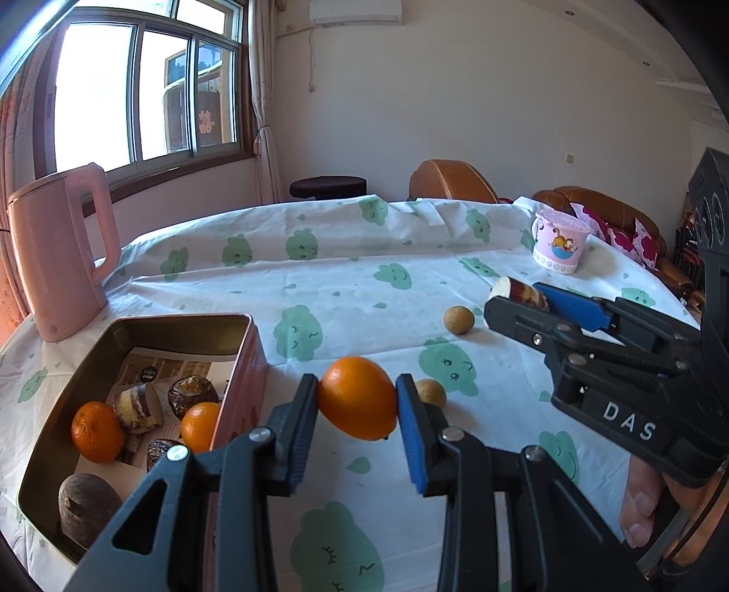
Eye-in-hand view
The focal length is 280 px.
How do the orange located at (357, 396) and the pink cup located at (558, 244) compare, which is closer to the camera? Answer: orange
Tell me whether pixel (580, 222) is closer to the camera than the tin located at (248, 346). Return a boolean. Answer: False
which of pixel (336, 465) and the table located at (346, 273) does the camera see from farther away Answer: table located at (346, 273)
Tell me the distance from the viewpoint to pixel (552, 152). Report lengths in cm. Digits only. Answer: 182.0
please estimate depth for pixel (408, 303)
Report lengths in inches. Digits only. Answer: 11.1
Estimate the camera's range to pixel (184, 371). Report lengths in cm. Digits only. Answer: 19.6
